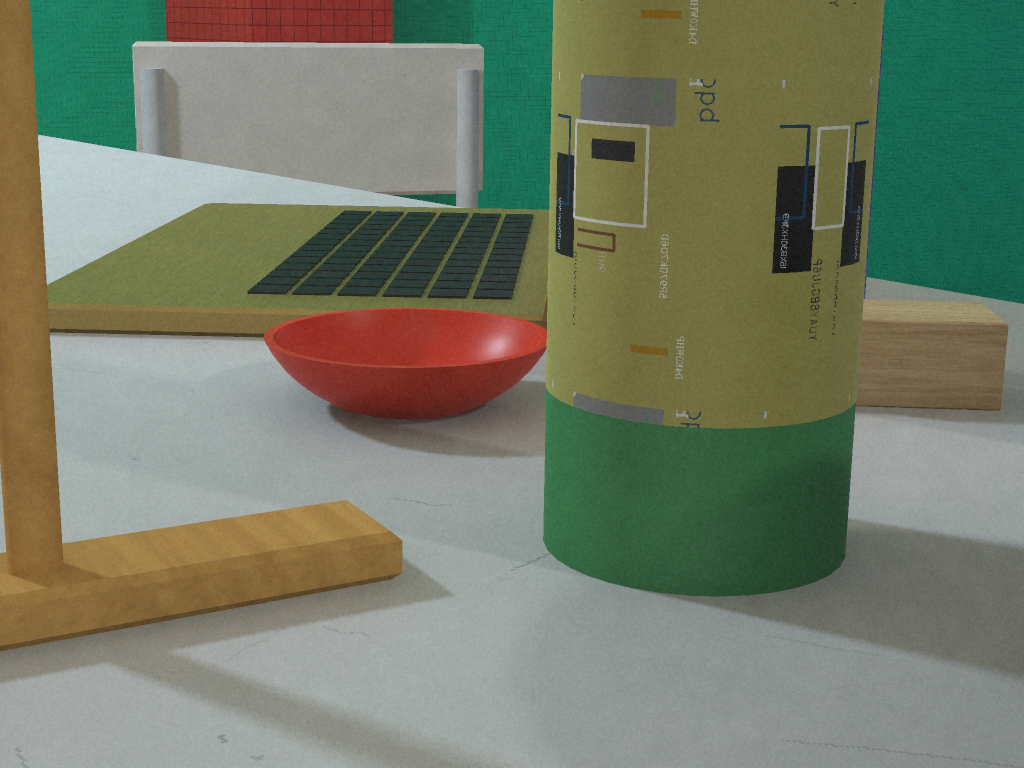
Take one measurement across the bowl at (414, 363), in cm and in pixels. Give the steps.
True size ≈ 8.2 cm
Edge pixels: (279, 363), (535, 363)
Apparent size = 535 − 279 = 256 px
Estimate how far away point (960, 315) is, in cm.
52.4
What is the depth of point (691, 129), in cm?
32.7
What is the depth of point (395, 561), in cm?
35.6
